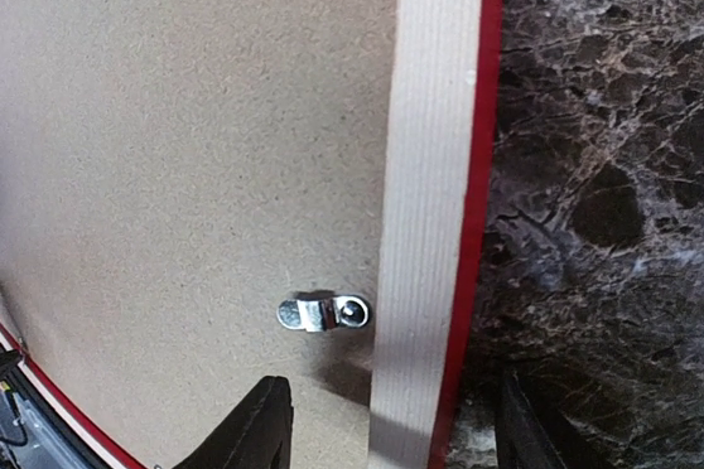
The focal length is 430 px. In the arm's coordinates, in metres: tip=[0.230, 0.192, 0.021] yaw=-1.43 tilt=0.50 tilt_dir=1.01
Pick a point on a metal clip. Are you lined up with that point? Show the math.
Metal clip: pixel (312, 313)
Going straight down, the gripper lands at: (394, 397)
Gap right in the picture ≈ -0.021 m
Gap up in the picture ≈ 0.019 m
Picture right, in the arm's axes = (cos(yaw), sin(yaw)) = (cos(-1.43), sin(-1.43)) = (0.140, -0.990)
Picture up, in the arm's axes = (-sin(yaw), cos(yaw)) = (0.990, 0.140)
Move = gap right * picture right + gap up * picture up = -0.021 * (0.140, -0.990) + 0.019 * (0.990, 0.140) = (0.016, 0.023) m
Goal = tip + move = (0.230, 0.192) + (0.016, 0.023) = (0.246, 0.215) m
Distance to move = sqrt(0.016^2 + 0.023^2) = 0.028 m
Lined up (within 0.02 m)? 0.028 >= 0.02, so no
